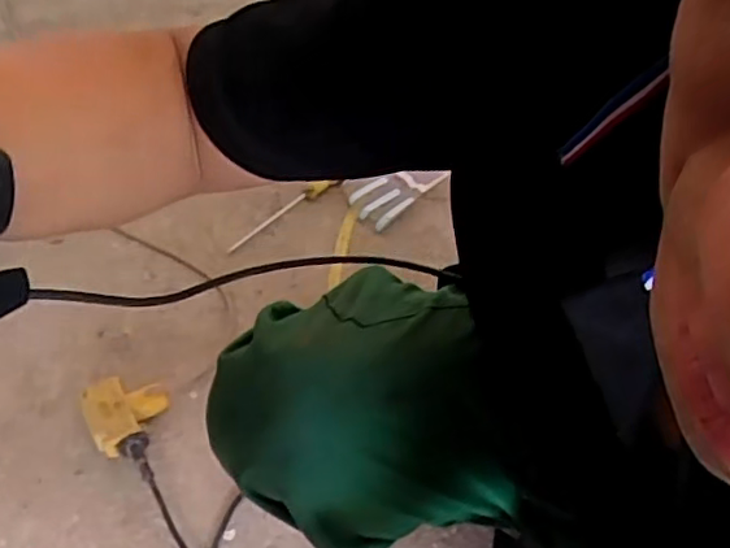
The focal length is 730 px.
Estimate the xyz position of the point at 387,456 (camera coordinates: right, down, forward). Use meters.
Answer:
(0.013, 0.106, 0.422)

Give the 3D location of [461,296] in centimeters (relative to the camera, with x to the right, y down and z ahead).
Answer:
(7.2, 1.7, 54.0)

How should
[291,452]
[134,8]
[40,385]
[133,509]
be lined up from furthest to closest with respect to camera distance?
[134,8]
[40,385]
[133,509]
[291,452]

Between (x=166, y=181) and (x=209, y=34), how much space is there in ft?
0.24

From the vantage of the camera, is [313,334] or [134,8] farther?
[134,8]

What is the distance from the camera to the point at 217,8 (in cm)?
128.5

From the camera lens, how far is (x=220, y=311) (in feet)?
3.01

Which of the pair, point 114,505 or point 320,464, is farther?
point 114,505

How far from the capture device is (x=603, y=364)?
24.9cm

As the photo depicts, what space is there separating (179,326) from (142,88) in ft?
1.98

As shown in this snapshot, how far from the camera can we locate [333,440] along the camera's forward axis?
408 millimetres

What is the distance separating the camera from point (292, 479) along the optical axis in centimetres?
40.9

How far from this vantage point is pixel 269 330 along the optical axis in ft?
1.50

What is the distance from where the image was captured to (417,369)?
444mm

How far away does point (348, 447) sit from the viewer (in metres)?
0.41

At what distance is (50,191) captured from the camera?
0.30 m

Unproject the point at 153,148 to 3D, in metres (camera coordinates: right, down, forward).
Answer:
(-0.096, -0.057, 0.331)

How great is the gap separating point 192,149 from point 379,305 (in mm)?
186

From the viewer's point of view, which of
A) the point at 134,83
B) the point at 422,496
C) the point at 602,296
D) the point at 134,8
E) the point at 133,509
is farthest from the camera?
the point at 134,8

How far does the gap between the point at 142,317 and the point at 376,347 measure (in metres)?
0.55

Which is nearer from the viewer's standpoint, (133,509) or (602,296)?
(602,296)

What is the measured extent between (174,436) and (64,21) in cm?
85.5

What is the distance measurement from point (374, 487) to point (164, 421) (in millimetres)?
463
